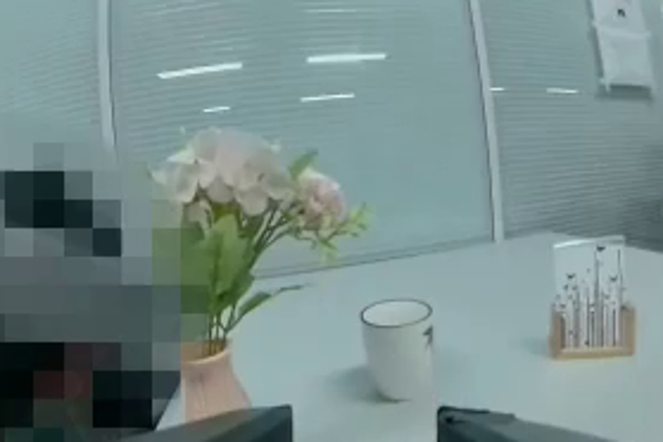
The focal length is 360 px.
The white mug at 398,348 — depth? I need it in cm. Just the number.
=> 35.1
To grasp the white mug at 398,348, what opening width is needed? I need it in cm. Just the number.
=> 6.7
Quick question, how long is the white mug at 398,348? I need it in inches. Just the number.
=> 4.4
